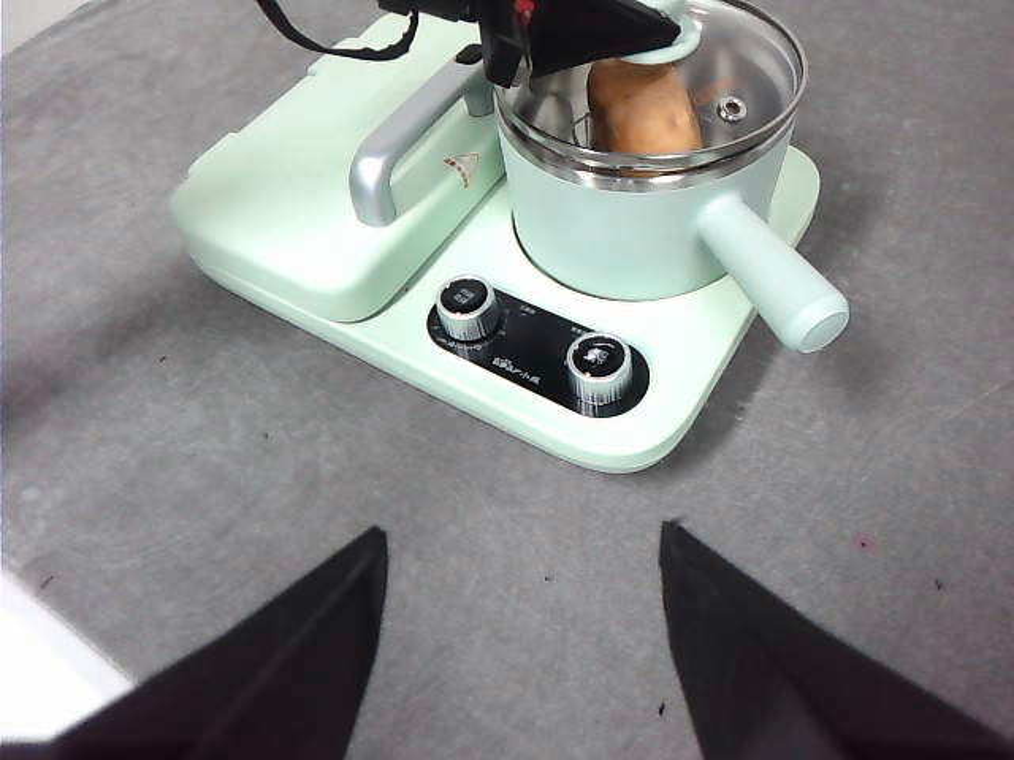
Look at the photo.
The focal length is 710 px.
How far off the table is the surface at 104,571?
about 0 mm
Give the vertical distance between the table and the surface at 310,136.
about 85 mm
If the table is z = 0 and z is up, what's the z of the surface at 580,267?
about 75 mm
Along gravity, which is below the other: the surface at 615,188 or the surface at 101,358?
the surface at 101,358
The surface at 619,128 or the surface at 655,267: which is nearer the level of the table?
the surface at 655,267
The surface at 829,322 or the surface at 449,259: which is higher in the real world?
the surface at 829,322
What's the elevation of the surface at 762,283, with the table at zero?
about 113 mm
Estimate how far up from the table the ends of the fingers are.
about 245 mm
